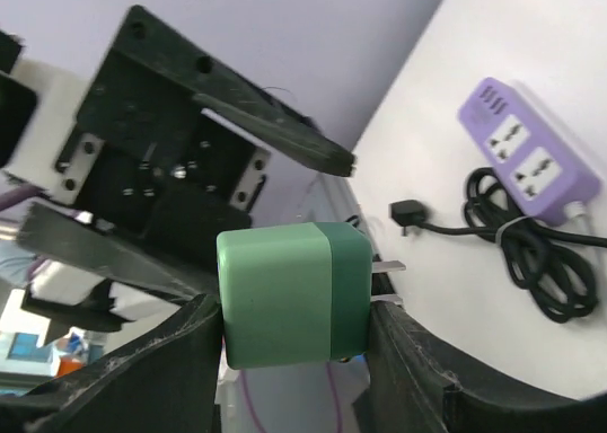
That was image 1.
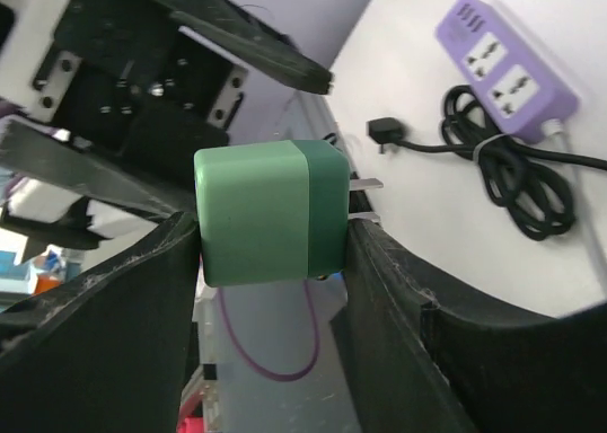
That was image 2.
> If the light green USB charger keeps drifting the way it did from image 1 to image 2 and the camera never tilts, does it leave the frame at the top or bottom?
top
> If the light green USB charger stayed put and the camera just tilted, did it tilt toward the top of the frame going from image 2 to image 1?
yes
